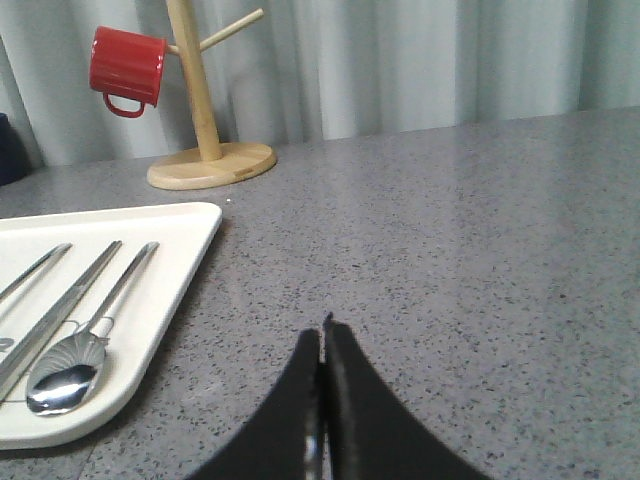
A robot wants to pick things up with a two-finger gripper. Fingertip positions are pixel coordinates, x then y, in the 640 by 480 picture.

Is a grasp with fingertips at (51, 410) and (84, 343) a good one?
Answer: No

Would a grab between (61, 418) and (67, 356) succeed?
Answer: No

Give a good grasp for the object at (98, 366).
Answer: [[26, 374], [121, 371]]

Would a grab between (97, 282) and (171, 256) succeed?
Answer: No

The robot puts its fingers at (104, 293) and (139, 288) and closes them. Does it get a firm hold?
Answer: Yes

